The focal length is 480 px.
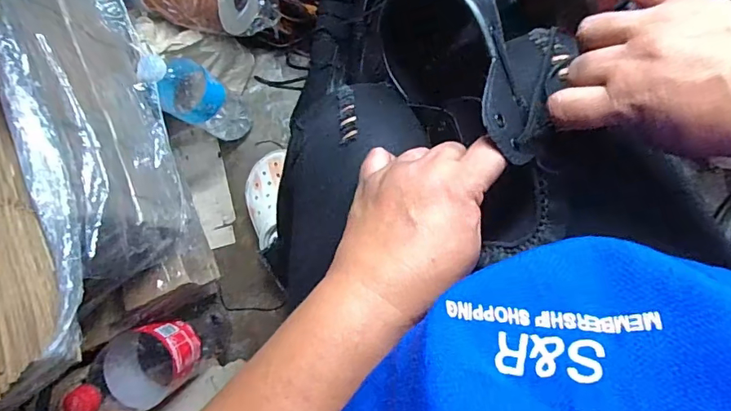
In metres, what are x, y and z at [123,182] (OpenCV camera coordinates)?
(-0.245, -0.024, 0.475)

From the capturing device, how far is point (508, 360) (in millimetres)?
191

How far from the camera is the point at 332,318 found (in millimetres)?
250

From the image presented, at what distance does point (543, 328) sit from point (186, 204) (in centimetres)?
46.5

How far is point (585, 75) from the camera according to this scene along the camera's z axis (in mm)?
265

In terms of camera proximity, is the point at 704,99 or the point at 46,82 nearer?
the point at 704,99

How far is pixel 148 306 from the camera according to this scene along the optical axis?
0.576m

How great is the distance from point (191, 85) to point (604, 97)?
19.71 inches

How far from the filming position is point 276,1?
0.720 m

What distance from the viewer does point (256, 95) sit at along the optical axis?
2.585ft

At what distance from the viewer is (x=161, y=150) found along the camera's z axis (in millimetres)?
545

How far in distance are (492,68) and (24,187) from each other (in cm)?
35.5

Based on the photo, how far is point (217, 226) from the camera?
0.785 m

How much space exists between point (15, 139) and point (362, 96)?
0.891ft

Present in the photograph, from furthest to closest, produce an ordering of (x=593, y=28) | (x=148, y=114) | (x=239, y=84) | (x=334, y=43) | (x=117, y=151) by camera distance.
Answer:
(x=239, y=84) → (x=334, y=43) → (x=148, y=114) → (x=117, y=151) → (x=593, y=28)

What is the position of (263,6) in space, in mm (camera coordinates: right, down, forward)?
(-157, -304, 714)

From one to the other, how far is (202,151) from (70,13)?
0.311m

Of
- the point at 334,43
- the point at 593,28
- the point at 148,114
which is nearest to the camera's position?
the point at 593,28

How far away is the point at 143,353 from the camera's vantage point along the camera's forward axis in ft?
2.004

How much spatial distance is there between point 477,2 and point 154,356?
58.1 centimetres

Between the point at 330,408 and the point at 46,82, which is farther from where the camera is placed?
the point at 46,82

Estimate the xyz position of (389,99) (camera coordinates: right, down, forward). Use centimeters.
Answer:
(1.8, -8.1, 36.6)

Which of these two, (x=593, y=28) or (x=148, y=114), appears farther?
(x=148, y=114)
